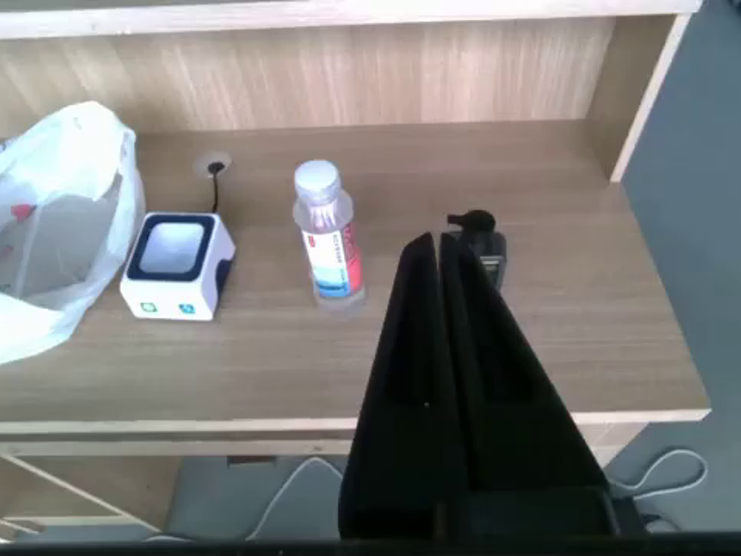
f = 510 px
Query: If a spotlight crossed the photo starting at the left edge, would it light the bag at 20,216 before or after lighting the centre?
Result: Before
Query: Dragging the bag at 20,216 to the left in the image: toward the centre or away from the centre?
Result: Away from the centre
